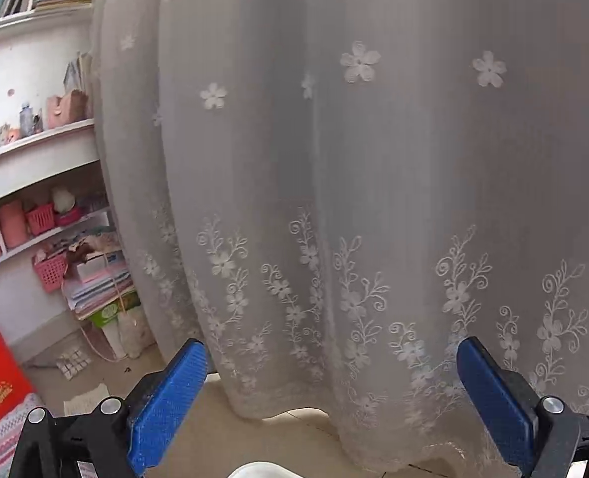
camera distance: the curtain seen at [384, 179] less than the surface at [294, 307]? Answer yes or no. yes
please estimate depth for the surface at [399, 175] The z-distance from the camera to the surface at [399, 175] is 26.1 cm.
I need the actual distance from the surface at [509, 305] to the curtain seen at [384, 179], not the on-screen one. As the crow flies, the surface at [509, 305] to the curtain seen at [384, 179] is 20.9 cm.
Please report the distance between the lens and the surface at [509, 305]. The surface at [509, 305] is at a depth of 28.2 cm.
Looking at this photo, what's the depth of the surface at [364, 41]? The depth of the surface at [364, 41] is 22.0 cm.
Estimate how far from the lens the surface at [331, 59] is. The distance between the lens and the surface at [331, 59] is 24.7 cm.
